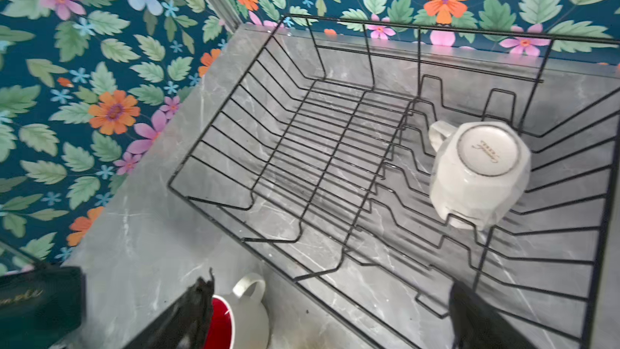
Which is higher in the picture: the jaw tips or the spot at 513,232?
the spot at 513,232
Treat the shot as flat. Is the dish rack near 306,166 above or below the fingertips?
above
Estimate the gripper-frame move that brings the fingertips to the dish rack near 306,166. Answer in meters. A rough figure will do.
left: 0.03 / down: 0.13 / forward: 0.32
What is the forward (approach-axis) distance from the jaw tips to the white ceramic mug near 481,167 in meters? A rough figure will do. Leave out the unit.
0.12
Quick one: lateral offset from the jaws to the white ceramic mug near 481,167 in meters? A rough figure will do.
right: 0.13
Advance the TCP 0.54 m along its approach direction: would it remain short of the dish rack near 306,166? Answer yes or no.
no
